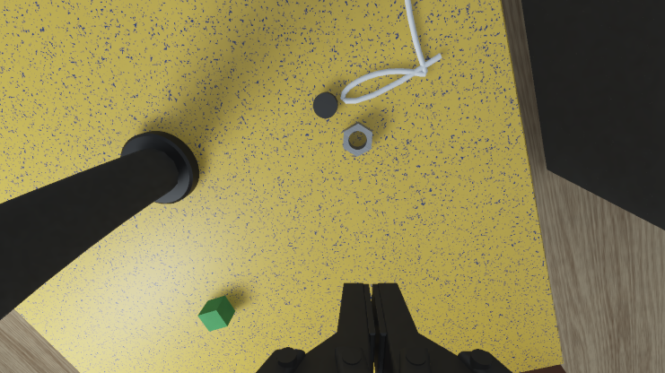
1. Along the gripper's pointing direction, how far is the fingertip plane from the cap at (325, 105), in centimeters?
27.2 cm
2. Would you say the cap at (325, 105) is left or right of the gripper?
left
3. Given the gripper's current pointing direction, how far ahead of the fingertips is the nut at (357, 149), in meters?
0.270 m
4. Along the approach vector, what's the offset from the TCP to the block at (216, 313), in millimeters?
268 mm
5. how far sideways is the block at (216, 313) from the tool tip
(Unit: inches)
7.5 in left
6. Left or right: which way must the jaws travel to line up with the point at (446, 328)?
right
